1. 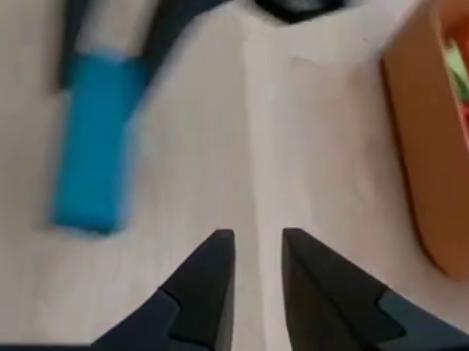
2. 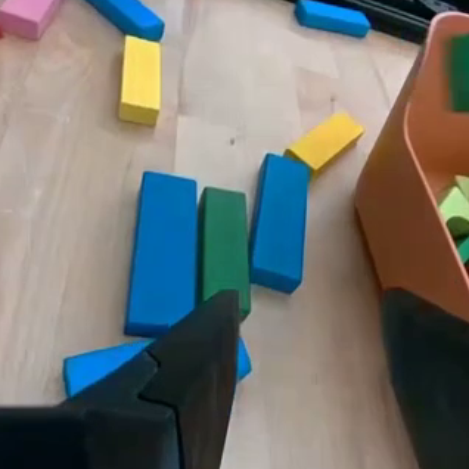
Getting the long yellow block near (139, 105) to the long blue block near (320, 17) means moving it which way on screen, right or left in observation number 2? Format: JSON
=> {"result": "right"}
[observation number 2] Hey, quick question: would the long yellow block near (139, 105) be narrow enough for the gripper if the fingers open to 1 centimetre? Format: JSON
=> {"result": false}
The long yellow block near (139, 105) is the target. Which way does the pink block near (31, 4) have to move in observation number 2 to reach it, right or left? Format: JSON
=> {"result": "right"}
